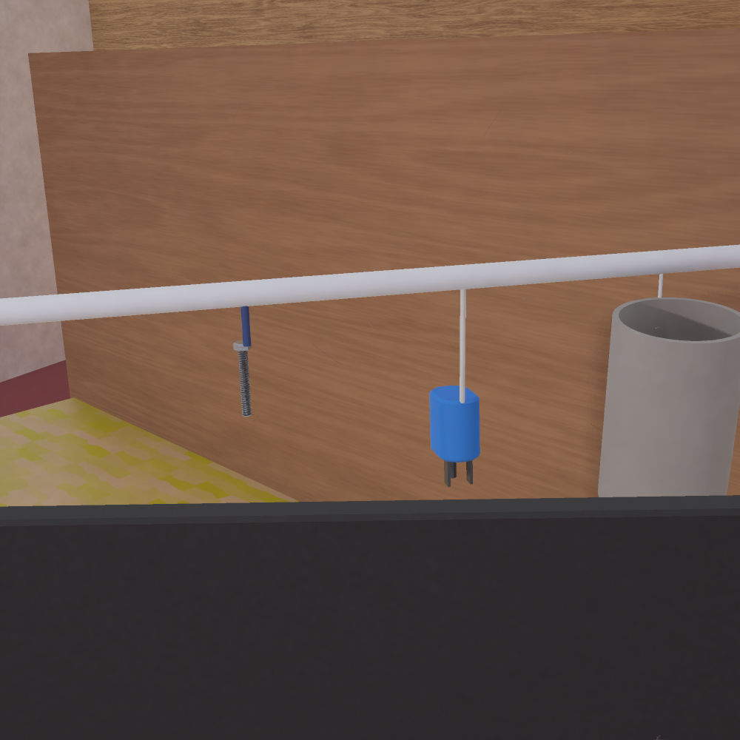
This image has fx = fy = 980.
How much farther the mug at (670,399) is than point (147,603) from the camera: 27.5cm.
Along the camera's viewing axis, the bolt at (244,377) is 48.3cm out.
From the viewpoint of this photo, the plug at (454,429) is 51.5cm away.
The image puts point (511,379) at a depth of 89.0cm.
